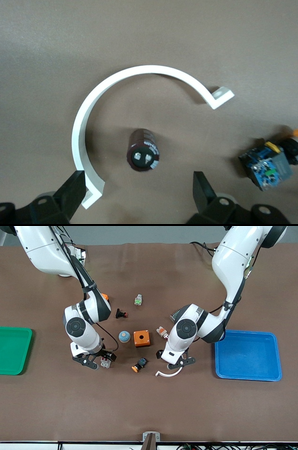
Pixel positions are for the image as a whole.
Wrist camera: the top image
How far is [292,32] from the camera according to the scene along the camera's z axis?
7.70 inches

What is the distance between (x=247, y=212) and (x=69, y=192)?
112mm

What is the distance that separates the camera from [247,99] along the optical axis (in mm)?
204

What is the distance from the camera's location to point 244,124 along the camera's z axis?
0.685ft

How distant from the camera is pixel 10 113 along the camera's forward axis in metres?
0.194

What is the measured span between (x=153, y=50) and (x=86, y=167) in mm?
140

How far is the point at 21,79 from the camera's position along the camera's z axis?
18.9 cm

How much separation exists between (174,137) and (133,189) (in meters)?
0.078

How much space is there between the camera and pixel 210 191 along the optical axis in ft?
0.389

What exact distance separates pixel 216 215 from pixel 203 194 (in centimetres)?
2.8

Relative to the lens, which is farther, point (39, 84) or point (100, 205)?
point (100, 205)

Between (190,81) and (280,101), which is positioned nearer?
(190,81)

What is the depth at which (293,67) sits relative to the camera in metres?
0.202

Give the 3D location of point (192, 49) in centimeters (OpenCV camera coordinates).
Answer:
(4.6, -6.6, 19.3)

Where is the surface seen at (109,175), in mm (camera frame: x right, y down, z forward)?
(-46, 72, 209)

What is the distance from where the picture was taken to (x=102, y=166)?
20.7cm

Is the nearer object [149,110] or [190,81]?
[190,81]
